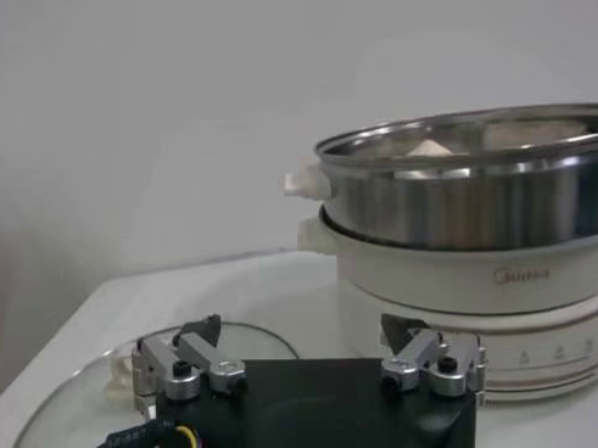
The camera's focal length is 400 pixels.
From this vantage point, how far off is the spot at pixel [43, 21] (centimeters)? 61.2
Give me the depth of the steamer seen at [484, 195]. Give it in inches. 11.0
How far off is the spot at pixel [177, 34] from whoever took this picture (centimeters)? 63.2
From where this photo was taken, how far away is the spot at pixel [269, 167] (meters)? 0.707
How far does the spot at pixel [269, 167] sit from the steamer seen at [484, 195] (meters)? 0.470
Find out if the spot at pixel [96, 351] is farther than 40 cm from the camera Yep.
